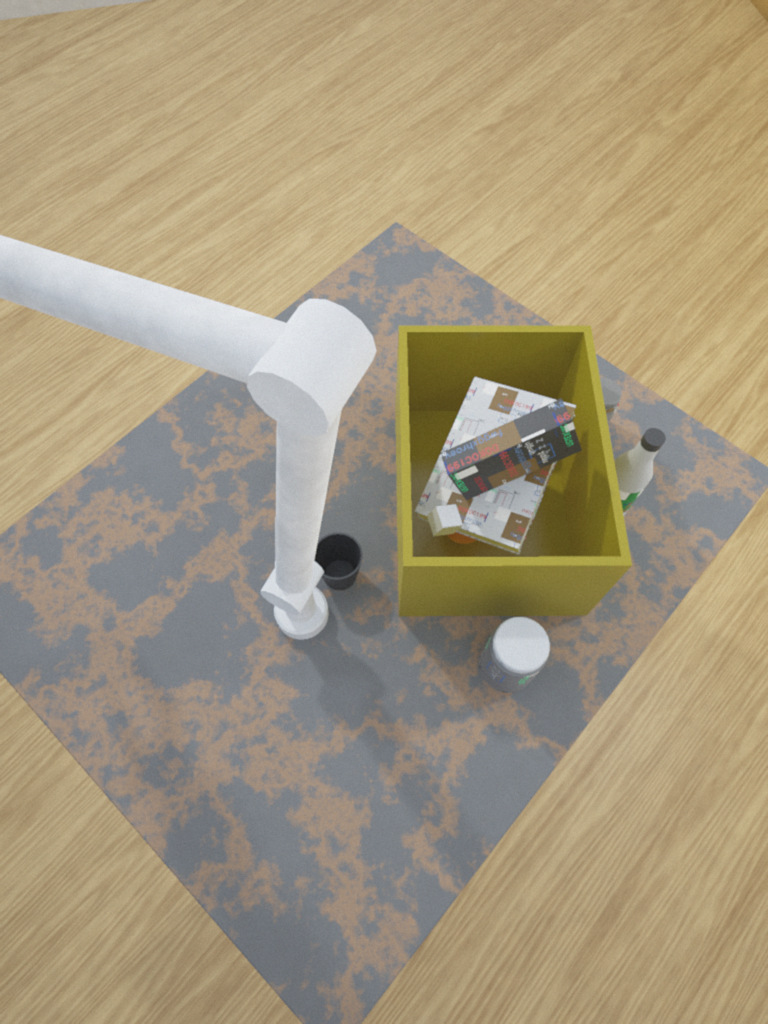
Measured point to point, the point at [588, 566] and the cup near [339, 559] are 0.41 metres apart.
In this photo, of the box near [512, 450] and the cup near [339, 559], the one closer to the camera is the box.
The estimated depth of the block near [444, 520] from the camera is 0.99 metres.
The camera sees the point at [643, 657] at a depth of 2.02 metres.
